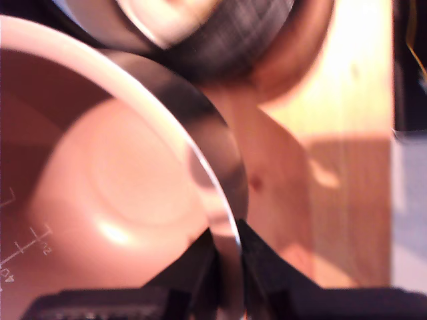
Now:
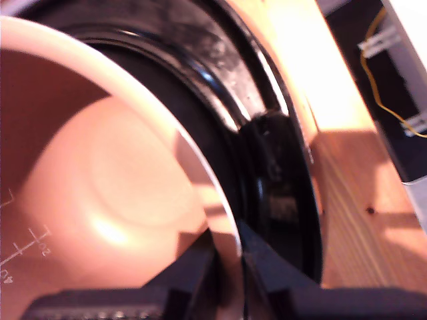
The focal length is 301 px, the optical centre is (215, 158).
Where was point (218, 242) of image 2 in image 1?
on the gripper
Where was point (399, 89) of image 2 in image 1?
out of view
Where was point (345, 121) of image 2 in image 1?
out of view
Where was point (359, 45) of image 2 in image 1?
out of view
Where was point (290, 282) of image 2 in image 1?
on the gripper
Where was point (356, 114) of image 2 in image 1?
out of view
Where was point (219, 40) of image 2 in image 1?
out of view
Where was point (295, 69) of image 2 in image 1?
out of view
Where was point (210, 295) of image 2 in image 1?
on the gripper
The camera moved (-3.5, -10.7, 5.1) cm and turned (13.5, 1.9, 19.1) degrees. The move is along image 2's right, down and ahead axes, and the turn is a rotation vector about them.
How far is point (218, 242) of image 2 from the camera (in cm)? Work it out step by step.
Same point in image 1: it moves with the camera, so can't triangulate
Depth: about 10.3 cm
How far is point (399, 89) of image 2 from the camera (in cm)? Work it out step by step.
Same point in image 1: out of view, so can't triangulate
Depth: about 64.8 cm
